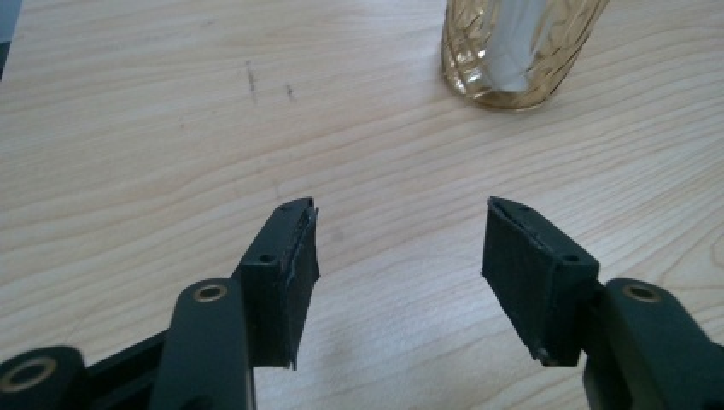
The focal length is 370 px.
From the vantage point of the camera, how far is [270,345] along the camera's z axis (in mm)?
76

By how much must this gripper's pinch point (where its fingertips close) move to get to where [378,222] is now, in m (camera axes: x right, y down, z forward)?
(-0.003, 0.006, 0.059)

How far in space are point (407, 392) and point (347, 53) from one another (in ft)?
0.649

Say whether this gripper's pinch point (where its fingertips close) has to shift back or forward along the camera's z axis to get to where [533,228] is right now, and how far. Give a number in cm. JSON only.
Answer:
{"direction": "back", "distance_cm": 2.9}

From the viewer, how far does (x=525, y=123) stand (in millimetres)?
201

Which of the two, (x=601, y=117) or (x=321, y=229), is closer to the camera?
(x=321, y=229)

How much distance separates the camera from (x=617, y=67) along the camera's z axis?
0.224 meters

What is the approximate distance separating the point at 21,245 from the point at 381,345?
0.563ft

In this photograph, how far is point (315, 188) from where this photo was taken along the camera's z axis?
0.182 m

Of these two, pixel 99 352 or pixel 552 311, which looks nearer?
pixel 552 311

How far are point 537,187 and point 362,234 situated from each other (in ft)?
0.287

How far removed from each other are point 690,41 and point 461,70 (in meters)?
0.158

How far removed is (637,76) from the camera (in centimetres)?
21.9

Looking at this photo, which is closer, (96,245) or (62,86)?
(96,245)

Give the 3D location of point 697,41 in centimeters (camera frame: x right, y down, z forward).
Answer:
(21.2, -10.4, 23.4)

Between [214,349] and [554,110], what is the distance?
212 mm

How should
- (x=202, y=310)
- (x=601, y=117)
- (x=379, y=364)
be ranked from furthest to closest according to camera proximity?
(x=601, y=117) > (x=379, y=364) > (x=202, y=310)

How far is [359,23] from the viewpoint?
25.7 centimetres

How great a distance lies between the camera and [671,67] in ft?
0.728

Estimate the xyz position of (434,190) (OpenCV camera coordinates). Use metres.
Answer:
(0.035, -0.007, 0.179)

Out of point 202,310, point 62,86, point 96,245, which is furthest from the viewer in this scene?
point 62,86

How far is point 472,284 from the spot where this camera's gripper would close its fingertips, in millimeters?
63

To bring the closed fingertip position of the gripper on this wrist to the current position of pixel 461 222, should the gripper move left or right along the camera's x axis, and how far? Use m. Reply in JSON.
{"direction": "right", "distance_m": 0.035}

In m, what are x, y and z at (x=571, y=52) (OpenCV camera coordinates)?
(0.105, -0.077, 0.186)

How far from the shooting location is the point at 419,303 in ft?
0.490

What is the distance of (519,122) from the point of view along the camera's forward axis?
0.662 ft

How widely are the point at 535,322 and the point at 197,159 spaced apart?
6.97 inches
